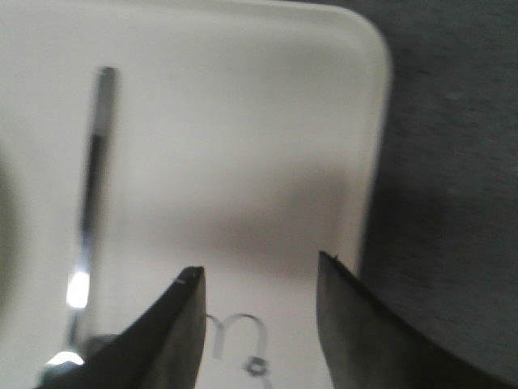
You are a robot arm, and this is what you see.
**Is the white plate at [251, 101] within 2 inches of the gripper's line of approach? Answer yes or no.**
Yes.

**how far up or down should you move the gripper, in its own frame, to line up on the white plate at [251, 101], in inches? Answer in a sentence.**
Go 1.5 inches up.

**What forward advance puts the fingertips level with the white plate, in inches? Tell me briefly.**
4.2 inches in the pointing direction.

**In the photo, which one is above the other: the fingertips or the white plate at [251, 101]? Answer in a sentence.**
In the photo, the white plate at [251, 101] is above the fingertips.

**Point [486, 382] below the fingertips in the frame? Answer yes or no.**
Yes.

